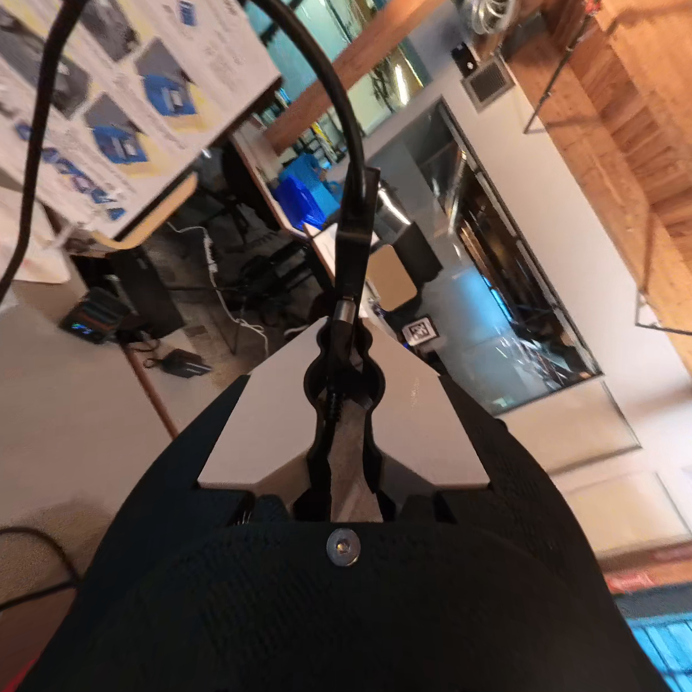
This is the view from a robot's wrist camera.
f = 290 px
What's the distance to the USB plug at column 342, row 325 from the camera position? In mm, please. Approx. 109 mm
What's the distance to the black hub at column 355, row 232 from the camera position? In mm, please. Approx. 101 mm
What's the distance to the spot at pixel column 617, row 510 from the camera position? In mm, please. Approx. 3527 mm
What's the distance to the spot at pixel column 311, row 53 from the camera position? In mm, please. Approx. 79 mm
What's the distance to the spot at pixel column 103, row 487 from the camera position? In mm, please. Approx. 505 mm
